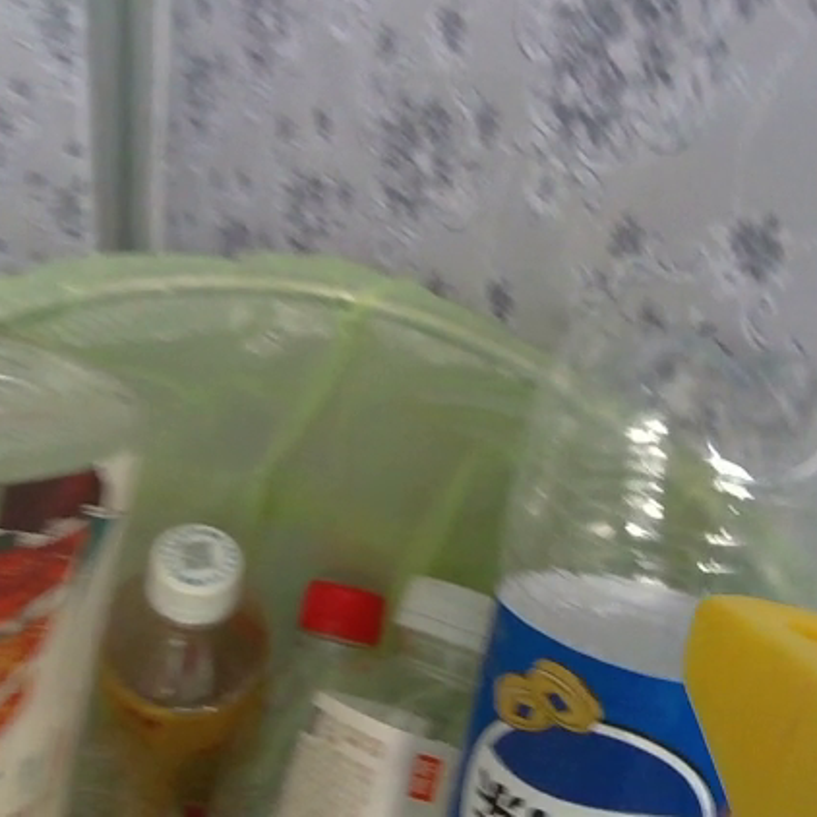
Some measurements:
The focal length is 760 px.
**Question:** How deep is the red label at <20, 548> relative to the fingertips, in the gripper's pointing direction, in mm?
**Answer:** 49mm

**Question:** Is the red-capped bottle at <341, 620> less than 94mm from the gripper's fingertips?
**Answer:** no

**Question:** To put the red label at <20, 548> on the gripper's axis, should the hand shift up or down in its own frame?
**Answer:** down

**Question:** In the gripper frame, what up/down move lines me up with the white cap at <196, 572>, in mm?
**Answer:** down: 103mm

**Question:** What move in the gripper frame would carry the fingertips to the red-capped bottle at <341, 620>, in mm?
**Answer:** right: 11mm / down: 130mm / forward: 134mm

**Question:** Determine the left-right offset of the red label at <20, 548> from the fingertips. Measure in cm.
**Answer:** left: 5.8cm

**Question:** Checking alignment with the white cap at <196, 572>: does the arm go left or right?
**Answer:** left

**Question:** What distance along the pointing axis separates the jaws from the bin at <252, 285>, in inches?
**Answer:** 5.2in

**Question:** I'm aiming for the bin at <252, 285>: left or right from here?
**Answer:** left

